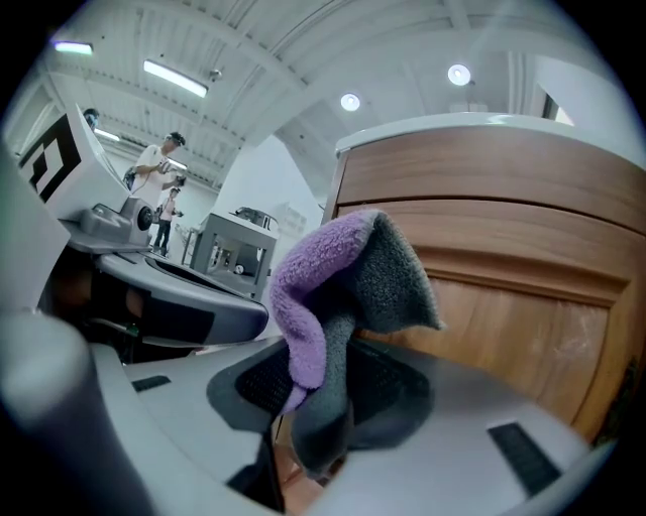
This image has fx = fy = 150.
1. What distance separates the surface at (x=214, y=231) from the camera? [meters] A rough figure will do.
~0.64 m
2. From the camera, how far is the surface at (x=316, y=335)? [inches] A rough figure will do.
~3 in
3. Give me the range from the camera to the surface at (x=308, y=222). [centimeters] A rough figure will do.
~455 cm
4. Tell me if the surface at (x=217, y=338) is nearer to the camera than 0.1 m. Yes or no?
yes
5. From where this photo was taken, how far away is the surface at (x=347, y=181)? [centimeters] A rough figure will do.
~14 cm
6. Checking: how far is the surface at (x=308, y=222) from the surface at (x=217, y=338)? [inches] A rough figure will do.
~184 in
